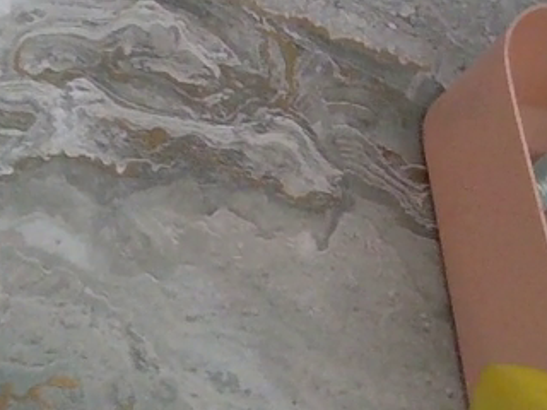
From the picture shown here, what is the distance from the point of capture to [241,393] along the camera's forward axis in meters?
0.16

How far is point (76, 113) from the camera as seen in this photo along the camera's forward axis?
0.527ft

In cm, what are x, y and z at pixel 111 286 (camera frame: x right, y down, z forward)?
(-3.7, 1.9, 15.3)

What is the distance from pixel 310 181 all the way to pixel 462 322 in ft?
0.17

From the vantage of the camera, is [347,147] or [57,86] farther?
[347,147]

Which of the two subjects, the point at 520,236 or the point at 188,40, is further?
the point at 188,40

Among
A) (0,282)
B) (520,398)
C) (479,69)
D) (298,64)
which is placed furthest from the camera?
(298,64)

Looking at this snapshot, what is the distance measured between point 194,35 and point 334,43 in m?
0.04

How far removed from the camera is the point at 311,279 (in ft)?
0.57

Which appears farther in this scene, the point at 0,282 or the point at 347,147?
the point at 347,147

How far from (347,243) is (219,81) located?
0.181 ft

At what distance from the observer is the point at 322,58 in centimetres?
19.6

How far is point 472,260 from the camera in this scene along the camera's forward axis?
0.17m

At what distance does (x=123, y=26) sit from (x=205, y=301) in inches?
2.96

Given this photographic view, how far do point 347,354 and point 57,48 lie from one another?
0.11 metres

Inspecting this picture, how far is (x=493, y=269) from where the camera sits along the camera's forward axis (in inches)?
6.55

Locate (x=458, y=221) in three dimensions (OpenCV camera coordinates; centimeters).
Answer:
(4.7, 0.4, 18.0)

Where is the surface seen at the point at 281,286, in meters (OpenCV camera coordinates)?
(0.002, 0.020, 0.170)

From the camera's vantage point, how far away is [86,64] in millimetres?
166

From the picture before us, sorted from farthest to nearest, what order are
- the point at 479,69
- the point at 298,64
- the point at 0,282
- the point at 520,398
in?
the point at 298,64 > the point at 479,69 > the point at 0,282 > the point at 520,398

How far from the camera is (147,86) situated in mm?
171

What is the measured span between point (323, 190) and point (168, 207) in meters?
0.04

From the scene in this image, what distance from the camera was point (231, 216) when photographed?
17.0 centimetres
